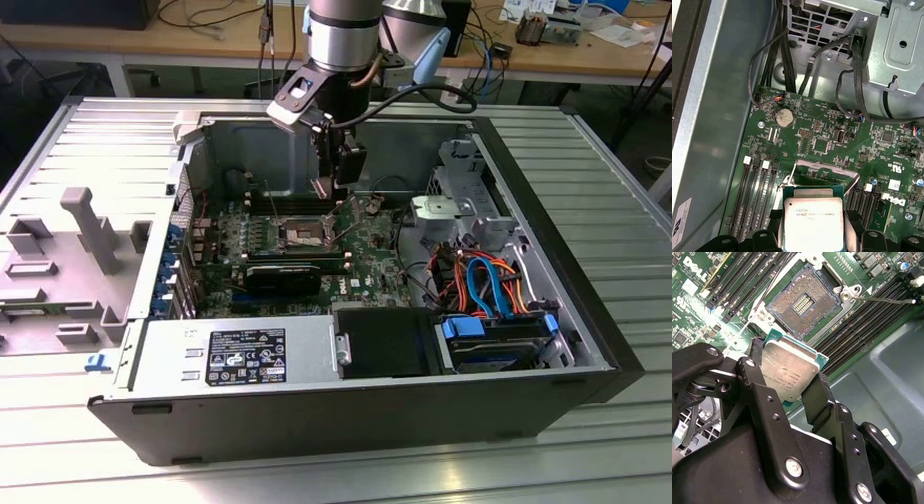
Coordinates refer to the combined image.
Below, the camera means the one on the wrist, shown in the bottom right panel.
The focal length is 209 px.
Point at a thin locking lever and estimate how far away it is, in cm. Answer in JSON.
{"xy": [884, 301], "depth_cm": 20.8}
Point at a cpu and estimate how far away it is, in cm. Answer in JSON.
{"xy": [789, 368], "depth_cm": 14.6}
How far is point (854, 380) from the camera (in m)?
0.223
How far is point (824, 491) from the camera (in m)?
0.071
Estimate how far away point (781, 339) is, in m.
0.143
